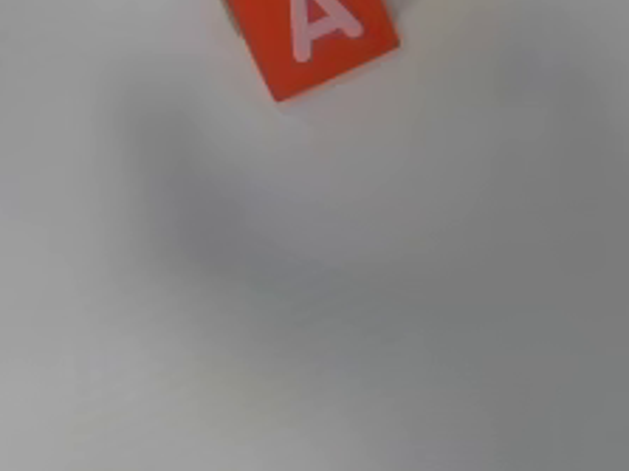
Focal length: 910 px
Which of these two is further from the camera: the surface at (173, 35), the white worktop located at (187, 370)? The white worktop located at (187, 370)
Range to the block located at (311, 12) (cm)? 18.8 cm
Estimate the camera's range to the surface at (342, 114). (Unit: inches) 8.4 in
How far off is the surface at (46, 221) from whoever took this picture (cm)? 21.3 cm
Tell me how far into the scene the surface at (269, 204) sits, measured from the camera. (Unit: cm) 22.0 cm
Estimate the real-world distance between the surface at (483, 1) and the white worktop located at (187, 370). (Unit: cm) 11.6 cm
